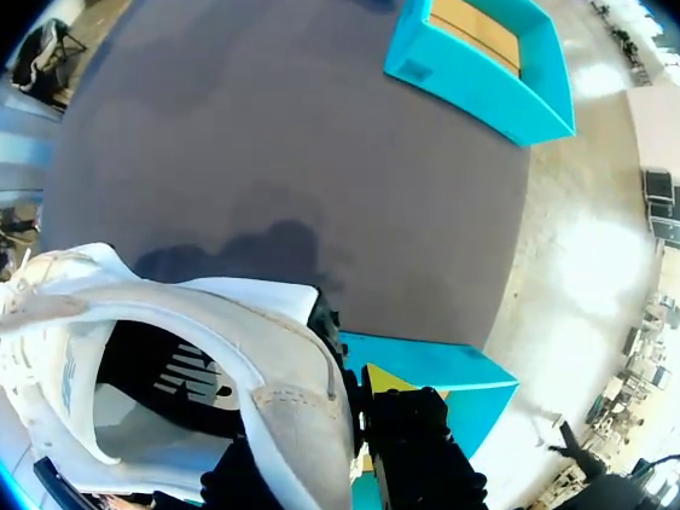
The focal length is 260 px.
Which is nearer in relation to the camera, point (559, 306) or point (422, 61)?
point (422, 61)

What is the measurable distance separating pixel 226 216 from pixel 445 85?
1.225 feet

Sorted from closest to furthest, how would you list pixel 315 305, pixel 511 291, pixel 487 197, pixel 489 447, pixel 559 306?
pixel 315 305, pixel 487 197, pixel 511 291, pixel 559 306, pixel 489 447

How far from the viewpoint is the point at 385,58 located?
0.318 m

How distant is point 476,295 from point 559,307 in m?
2.000

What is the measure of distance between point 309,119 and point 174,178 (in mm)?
210

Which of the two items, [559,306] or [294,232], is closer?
[294,232]

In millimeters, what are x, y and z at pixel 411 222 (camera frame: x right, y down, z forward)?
(105, -48, 364)

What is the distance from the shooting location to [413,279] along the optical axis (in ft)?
1.240

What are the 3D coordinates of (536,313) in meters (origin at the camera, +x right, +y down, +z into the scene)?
(1.494, 0.418, 1.469)

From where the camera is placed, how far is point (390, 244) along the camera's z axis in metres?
0.364

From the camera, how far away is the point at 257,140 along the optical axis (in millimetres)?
313

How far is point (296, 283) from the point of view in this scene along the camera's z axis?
1.146 feet

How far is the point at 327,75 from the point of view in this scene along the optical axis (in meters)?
0.312

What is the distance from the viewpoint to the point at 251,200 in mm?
324

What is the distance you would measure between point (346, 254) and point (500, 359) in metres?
1.763

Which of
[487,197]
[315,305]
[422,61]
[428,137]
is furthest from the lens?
[487,197]

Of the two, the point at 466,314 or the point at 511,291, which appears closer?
the point at 466,314

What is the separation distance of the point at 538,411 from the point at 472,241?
2937 mm

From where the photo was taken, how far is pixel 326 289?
35.8 cm

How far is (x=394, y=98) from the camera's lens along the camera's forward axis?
332 millimetres

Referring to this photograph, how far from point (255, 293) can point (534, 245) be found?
6.076 ft

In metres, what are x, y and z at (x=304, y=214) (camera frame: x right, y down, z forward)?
(-0.047, -0.055, 0.338)
